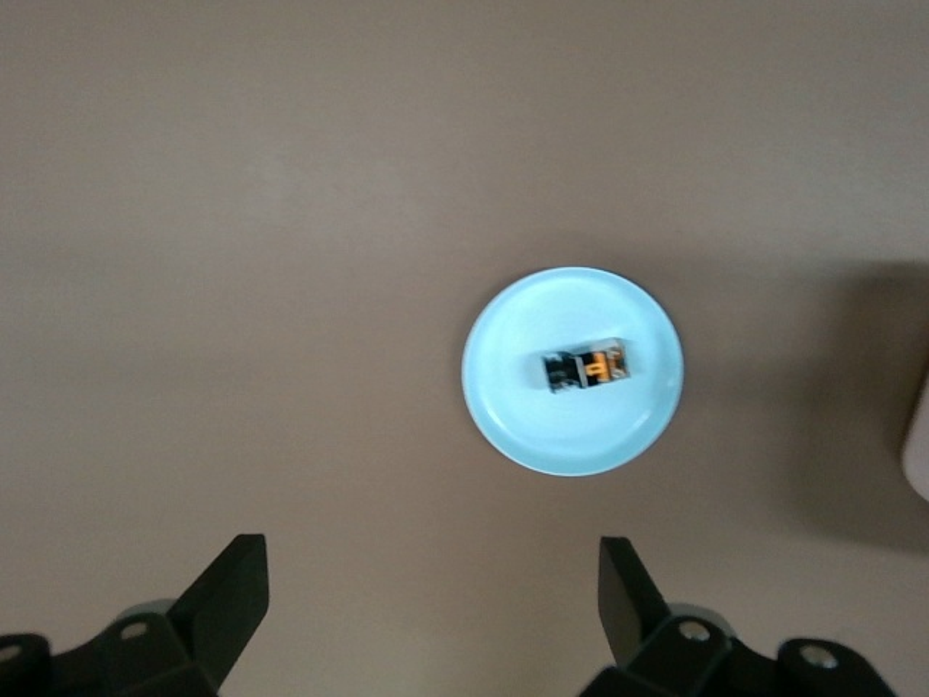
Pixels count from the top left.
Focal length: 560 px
the blue plate at (572, 431) lateral side: right
viewer distance to the blue plate at (572, 431) (inches): 20.0
